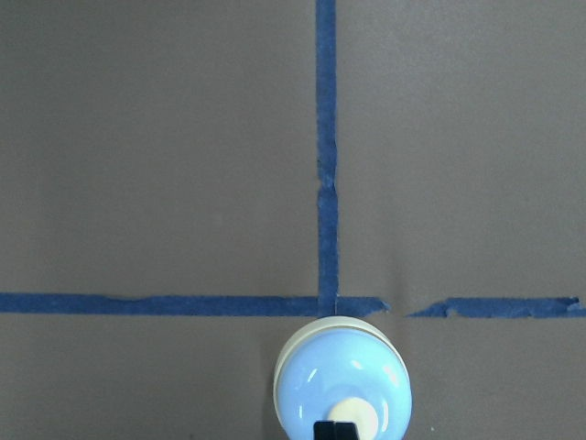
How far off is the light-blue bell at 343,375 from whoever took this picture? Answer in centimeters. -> 17.4 centimeters
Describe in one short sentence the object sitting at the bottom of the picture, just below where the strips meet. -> It is a shiny light-blue dome on a pale base, with a round cream button-like part on it.
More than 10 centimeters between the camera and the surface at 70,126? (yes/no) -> yes
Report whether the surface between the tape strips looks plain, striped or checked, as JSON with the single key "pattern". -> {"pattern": "plain"}
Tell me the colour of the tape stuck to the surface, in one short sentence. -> The tape is blue.
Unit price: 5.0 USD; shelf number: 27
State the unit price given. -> 5.0 USD
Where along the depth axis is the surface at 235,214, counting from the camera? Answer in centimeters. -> 21.1 centimeters
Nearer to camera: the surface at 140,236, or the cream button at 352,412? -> the cream button at 352,412
